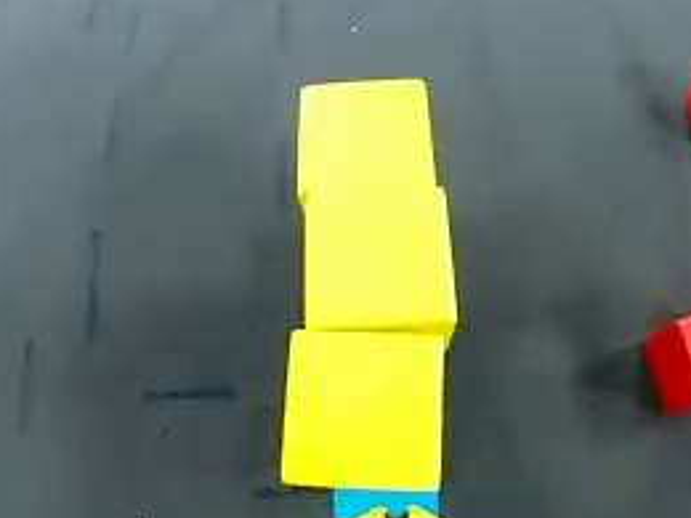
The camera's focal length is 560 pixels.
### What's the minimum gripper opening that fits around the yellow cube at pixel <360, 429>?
Somewhere near 3.0 cm.

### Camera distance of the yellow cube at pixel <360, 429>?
10.3 cm from the camera.

